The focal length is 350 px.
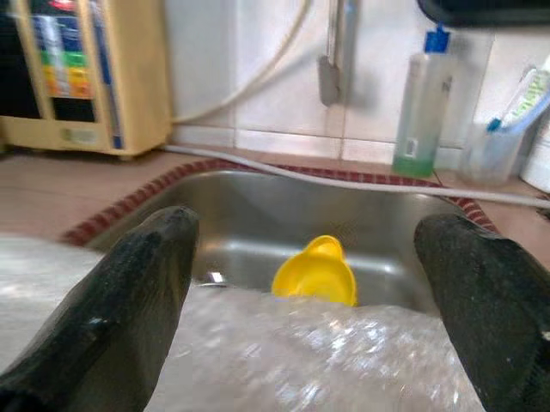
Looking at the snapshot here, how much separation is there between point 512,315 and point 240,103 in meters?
0.580

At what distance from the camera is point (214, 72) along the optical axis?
23.25 inches

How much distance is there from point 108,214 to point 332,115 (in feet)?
1.241

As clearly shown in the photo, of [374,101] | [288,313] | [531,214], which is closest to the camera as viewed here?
[288,313]

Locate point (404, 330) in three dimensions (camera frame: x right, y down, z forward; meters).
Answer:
(0.069, 0.067, 0.179)

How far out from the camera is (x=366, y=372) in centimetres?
15.8

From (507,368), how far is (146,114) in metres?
0.533

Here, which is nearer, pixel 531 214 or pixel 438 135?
pixel 531 214

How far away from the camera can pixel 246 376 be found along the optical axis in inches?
6.11

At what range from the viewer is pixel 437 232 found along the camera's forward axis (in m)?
0.091

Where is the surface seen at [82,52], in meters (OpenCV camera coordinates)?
(-0.247, -0.195, 0.450)

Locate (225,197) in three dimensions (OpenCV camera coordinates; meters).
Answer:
(-0.075, -0.007, 0.556)

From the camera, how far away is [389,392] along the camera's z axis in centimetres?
15.1

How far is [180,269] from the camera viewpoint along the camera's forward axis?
3.36 inches

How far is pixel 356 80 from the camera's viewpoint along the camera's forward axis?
1.801ft

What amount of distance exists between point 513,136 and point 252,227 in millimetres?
401

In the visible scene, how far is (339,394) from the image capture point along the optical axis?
0.488 ft

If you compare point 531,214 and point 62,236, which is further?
point 531,214

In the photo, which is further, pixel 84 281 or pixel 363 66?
pixel 363 66

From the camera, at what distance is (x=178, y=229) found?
0.281ft

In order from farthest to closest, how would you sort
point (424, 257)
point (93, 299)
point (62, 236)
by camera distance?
point (62, 236)
point (424, 257)
point (93, 299)

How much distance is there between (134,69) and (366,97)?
35.2 cm

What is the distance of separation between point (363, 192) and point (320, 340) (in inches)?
14.30
